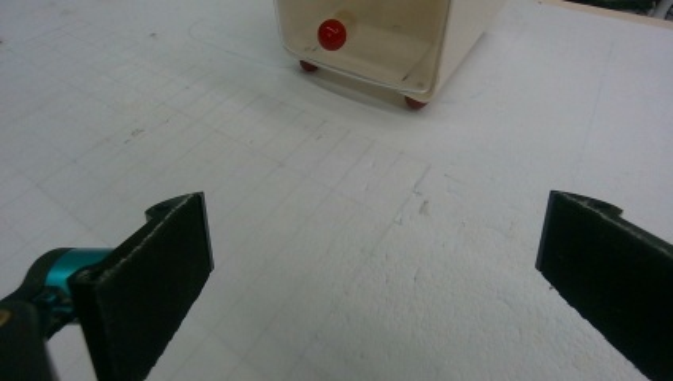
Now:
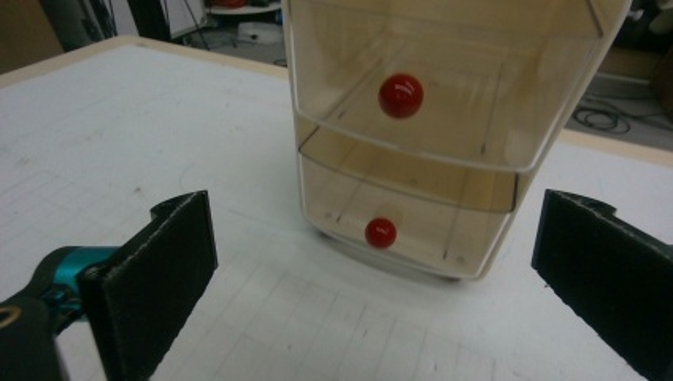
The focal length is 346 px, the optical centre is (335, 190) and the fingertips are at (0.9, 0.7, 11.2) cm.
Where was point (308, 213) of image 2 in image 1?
[287, 43]
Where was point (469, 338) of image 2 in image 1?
[412, 149]
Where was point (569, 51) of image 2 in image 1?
out of view
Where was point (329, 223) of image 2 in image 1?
[306, 52]
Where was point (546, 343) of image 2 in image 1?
[486, 159]
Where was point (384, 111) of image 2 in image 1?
out of view
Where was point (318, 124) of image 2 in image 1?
out of view
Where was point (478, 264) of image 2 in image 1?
[429, 82]
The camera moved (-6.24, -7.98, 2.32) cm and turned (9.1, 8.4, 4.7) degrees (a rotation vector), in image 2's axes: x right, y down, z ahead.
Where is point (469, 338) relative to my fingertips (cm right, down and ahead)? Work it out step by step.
Same point in image 1: (412, 149)
Lens distortion: small
Corrected for the turn = (412, 149) rotated by (-9.1, -8.4, -4.7) degrees = (358, 201)
Disparity in y = 201 − 338 = -137 px
Pixels from centre = 201 − 190 = 11 px
Depth = (focal length × move down − pixels from centre × move ahead) ÷ disparity = (346 × (-7.98) − 11 × 2.32) ÷ (-137) = (-2761.08 − 25.52) ÷ (-137) = -2786.6 ÷ (-137) = 20.3 cm
Right of the camera = (x − centre x) × depth ÷ focal length = (469 − 335) × 20.3 ÷ 346 = 7.9 cm
Down from the camera = (y − centre y) × depth ÷ focal length = (338 − 190) × 20.3 ÷ 346 = 8.7 cm
Offset = (right, down, depth) − fingertips = (7.9, 8.7, 20.3) − (0.9, 0.7, 11.2) = (7.0, 8.0, 9.1) cm
Would the fingertips close on that exact spot? no
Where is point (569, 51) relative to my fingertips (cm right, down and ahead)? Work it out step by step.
Same point in image 1: out of view, so can't triangulate
Estimated depth ≈ 12.3 cm
Right of the camera = (x − centre x) × depth ÷ focal length = (569 − 335) × 12.3 ÷ 346 = 8.3 cm
Down from the camera = (y − centre y) × depth ÷ focal length = (51 − 190) × 12.3 ÷ 346 = -4.9 cm
Offset = (right, down, depth) − fingertips = (8.3, -4.9, 12.3) − (0.9, 0.7, 11.2) = (7.4, -5.6, 1.1) cm
Would the fingertips close on that exact spot? no
